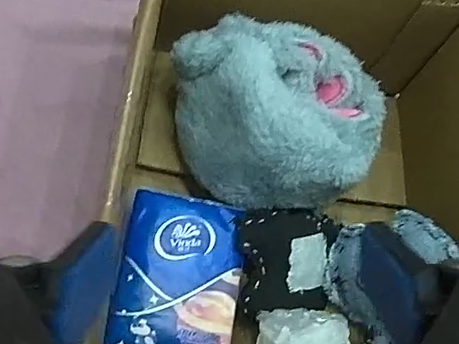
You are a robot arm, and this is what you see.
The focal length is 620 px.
Query: If the aim is to nudge the grey plush toy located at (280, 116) so it ends up further from the blue tissue pack, should the gripper contact the grey plush toy on its right or left side from the camera's perspective?
Result: left
Query: If rows were numbered upward starting from the bottom edge, which of the grey plush toy or the blue tissue pack would be in a lower-numbered row?
Result: the blue tissue pack
Query: Ranked by vertical place in the image, with rank 1 nearest the top edge, which of the grey plush toy or the blue tissue pack has the lower-numbered rank?
Result: the grey plush toy
Query: To correct an aim that landed on the grey plush toy when the blue tissue pack was the target, which way in the image should it move, right or left?
Result: left
